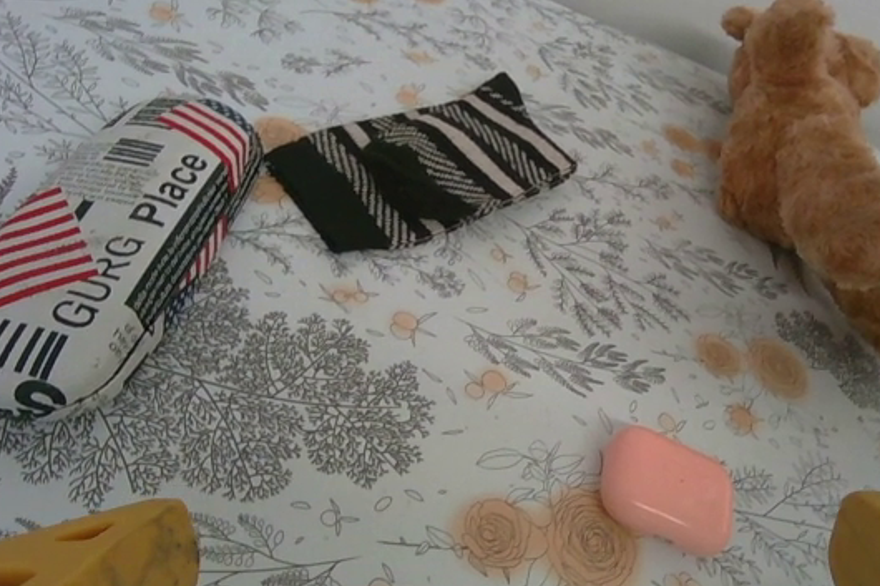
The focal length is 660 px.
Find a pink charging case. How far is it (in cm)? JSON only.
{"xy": [666, 492], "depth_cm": 26.8}
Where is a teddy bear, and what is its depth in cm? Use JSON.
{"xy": [807, 186], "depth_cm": 36.0}
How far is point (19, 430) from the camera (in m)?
0.21
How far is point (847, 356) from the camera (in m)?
0.41
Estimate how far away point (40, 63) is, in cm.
30.5
